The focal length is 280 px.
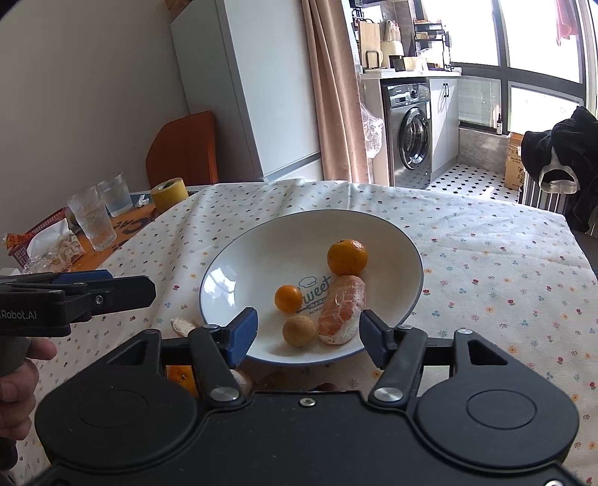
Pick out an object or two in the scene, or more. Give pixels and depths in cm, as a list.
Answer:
- centre-frame plate (239, 247): 31.0 cm

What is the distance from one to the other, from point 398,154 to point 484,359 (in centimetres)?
175.2

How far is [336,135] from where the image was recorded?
117.3 cm

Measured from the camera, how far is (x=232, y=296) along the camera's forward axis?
0.270 meters

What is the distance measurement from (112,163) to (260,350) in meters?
1.306

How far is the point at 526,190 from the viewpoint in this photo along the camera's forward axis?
85.5 centimetres

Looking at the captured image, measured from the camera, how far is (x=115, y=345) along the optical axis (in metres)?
0.248

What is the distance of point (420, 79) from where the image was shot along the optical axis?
1.547 m

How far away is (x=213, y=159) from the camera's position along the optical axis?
3.387 feet

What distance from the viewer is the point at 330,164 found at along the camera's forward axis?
1.234 m

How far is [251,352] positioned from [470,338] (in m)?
0.156

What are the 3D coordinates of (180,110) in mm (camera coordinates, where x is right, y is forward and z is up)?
(-645, 1193, 697)

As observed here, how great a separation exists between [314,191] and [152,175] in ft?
3.536

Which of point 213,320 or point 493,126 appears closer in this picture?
point 213,320

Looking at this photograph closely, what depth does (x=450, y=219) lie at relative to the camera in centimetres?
34.5

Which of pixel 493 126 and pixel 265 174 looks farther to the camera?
pixel 493 126

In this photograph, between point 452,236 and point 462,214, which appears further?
point 462,214

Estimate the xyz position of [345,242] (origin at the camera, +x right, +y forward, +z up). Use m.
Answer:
(0.037, 0.271, 0.005)
